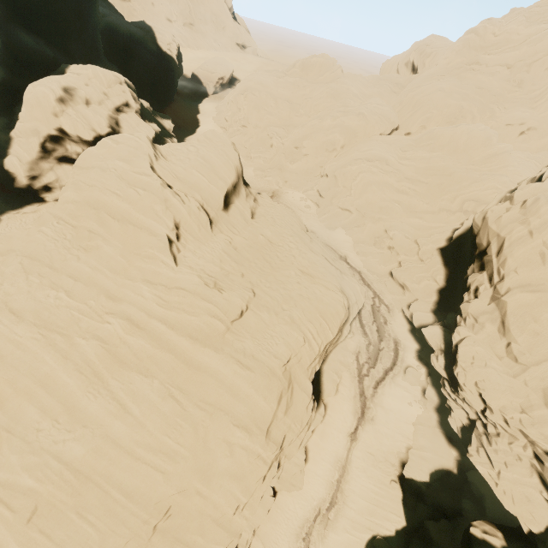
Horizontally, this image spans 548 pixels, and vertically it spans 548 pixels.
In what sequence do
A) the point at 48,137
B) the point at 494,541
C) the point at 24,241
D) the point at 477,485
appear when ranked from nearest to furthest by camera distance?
the point at 494,541 → the point at 24,241 → the point at 477,485 → the point at 48,137

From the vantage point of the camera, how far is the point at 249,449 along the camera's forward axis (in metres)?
13.9

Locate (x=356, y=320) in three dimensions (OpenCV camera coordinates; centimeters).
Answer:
(840, 474, 2786)

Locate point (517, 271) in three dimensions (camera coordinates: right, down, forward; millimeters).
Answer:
(14065, -124, 15820)

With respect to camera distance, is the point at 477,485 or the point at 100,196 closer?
the point at 100,196

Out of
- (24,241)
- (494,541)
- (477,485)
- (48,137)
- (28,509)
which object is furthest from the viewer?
(48,137)

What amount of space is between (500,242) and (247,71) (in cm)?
8107

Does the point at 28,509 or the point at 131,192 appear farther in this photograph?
the point at 131,192

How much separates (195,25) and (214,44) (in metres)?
6.57

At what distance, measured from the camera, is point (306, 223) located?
126 ft

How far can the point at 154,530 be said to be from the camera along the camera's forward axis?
1300 centimetres

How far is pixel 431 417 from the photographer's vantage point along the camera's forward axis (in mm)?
22703

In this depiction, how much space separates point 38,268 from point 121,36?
54478mm

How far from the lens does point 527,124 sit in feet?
114

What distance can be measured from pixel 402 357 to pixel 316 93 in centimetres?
4095

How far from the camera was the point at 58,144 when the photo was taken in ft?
94.9

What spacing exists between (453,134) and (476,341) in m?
27.1

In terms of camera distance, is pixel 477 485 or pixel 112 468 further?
pixel 477 485

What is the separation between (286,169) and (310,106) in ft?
35.6

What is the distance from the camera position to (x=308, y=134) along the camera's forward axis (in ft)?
133

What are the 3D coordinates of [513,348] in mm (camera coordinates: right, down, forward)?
(14071, 4405, 16109)

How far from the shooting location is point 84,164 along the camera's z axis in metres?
19.1

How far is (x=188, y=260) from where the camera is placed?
17156 mm
